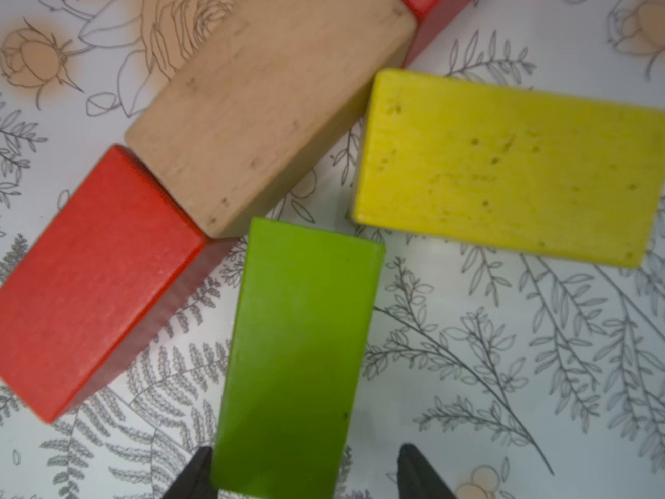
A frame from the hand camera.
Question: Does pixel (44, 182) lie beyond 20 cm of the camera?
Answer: No

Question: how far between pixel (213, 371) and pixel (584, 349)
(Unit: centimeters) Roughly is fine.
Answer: ~11 cm

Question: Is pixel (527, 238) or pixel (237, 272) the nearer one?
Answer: Pixel (527, 238)

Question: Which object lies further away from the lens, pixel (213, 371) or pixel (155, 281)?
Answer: Pixel (213, 371)

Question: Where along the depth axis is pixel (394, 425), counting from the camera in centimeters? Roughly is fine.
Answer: ~11 cm

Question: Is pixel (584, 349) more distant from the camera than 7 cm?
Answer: Yes

